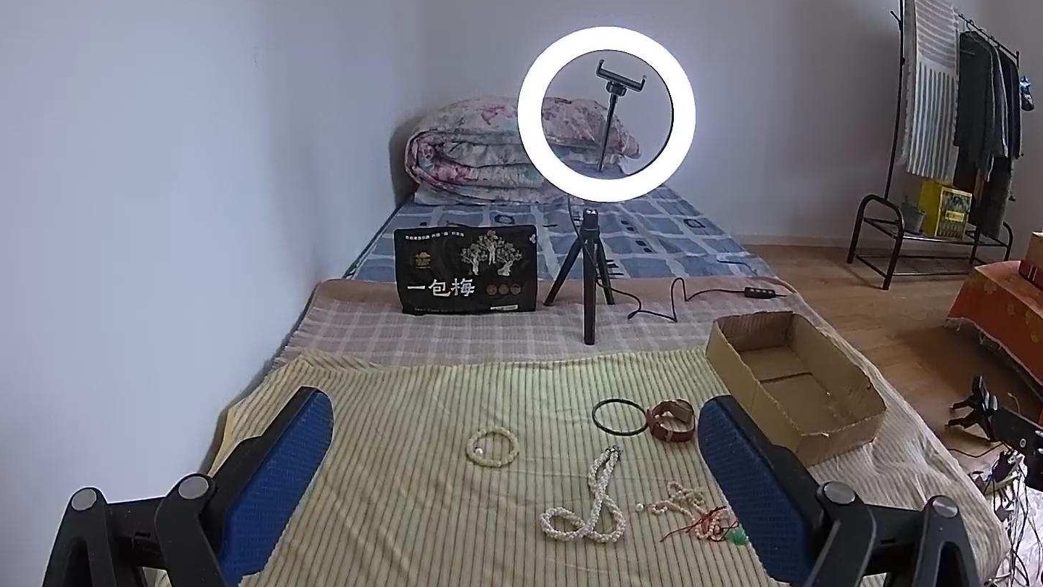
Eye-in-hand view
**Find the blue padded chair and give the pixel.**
I can't find the blue padded chair in this picture.

**Any yellow striped cloth in view?**
Yep.

**Point to a black printed bag, then give the depth in inches.**
(468, 271), 28.6 in

**Does this frame include the empty cardboard box?**
Yep.

